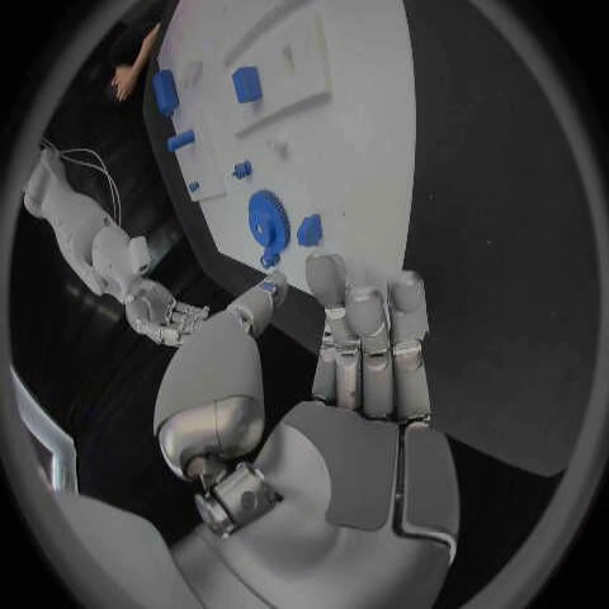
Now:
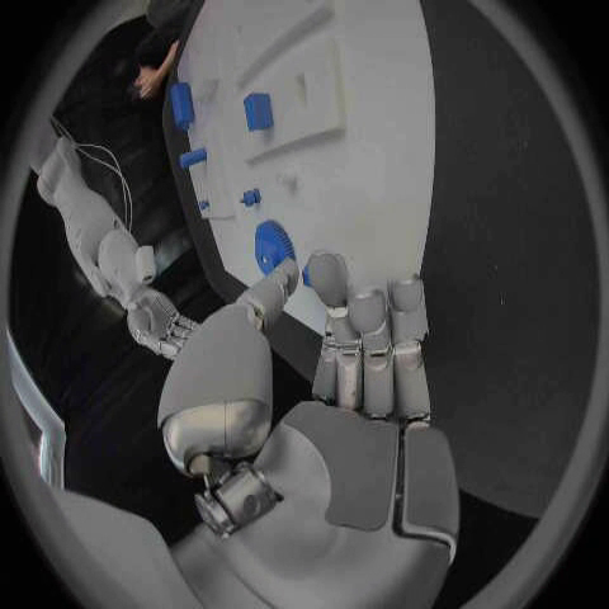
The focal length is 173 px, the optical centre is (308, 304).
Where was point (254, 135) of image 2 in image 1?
[242, 108]
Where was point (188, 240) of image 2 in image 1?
[177, 231]
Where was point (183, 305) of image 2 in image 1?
[179, 292]
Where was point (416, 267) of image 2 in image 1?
[407, 217]
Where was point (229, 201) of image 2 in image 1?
[219, 178]
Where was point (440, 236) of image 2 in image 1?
[428, 186]
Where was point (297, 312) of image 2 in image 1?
[295, 278]
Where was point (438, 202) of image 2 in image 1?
[424, 154]
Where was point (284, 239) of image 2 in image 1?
[278, 205]
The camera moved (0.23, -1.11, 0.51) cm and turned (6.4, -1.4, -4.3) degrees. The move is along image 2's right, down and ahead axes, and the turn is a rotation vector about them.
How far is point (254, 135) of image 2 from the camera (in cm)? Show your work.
Same point in image 1: (242, 108)
Lens distortion: too large to triangulate
Depth ≈ 12.3 cm
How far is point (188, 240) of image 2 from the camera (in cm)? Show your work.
Same point in image 1: (177, 231)
Lens distortion: too large to triangulate
Depth ≈ 110.1 cm
